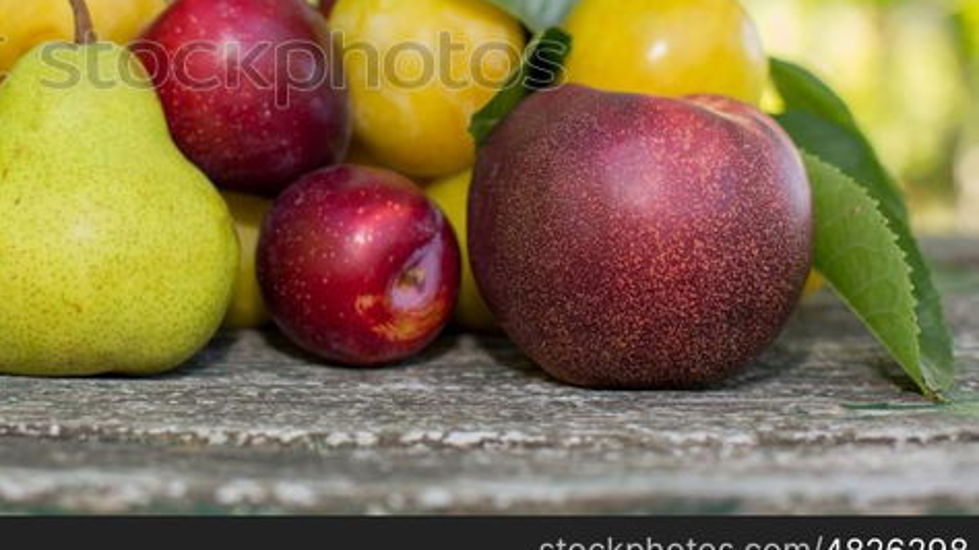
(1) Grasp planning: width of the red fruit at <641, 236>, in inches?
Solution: about 2.7 inches
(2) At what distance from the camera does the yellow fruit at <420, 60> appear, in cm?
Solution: about 51.5 centimetres
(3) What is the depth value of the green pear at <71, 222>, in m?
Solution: about 0.461 metres
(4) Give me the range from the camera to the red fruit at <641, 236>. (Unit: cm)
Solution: about 45.4 centimetres
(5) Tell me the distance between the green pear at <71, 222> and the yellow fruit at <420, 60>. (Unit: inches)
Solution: about 3.8 inches
